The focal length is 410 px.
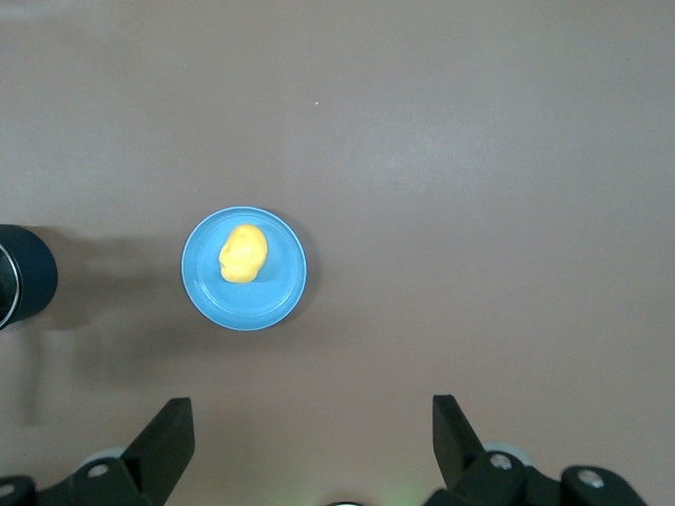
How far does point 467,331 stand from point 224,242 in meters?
0.42

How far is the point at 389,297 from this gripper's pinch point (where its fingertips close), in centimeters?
51.7

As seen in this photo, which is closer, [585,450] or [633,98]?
[633,98]

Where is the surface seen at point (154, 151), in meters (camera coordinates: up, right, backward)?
(0.165, -0.296, -0.648)

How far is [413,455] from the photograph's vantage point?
2.325ft

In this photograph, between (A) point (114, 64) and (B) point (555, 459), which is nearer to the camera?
(A) point (114, 64)

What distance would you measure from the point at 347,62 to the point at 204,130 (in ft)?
0.81

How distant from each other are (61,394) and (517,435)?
796mm

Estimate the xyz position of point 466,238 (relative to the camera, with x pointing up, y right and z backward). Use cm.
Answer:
(2.6, 20.4, -65.7)

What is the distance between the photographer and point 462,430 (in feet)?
0.40

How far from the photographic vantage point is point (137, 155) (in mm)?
649

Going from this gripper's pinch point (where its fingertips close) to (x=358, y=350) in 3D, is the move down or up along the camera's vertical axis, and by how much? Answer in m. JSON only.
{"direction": "down", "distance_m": 0.101}

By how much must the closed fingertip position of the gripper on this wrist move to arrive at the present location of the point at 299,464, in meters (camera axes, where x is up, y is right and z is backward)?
(-0.310, -0.062, -0.551)

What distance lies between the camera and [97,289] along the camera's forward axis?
2.229ft

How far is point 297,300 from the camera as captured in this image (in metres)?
0.65

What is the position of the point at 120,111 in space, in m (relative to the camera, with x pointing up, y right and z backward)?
(0.227, -0.347, -0.640)

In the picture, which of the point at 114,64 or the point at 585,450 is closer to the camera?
the point at 114,64

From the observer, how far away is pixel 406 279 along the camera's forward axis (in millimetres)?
667

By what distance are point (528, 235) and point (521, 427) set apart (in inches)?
13.07

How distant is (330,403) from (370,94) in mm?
511

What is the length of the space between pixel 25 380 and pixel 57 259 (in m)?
0.23

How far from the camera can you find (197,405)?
70.3cm

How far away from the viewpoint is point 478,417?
0.70 metres

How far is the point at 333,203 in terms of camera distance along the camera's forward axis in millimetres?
653

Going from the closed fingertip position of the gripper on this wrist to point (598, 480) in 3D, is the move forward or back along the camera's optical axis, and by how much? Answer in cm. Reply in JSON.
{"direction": "back", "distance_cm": 7.1}
